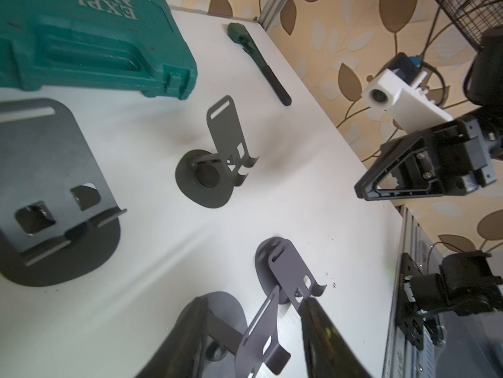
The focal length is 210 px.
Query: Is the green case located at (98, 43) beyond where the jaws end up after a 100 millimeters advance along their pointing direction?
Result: Yes
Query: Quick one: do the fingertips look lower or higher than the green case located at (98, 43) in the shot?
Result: Lower
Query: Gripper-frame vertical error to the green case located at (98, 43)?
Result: 117 millimeters up
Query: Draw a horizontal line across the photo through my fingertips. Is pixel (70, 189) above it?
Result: Yes
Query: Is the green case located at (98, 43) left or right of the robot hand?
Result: Left
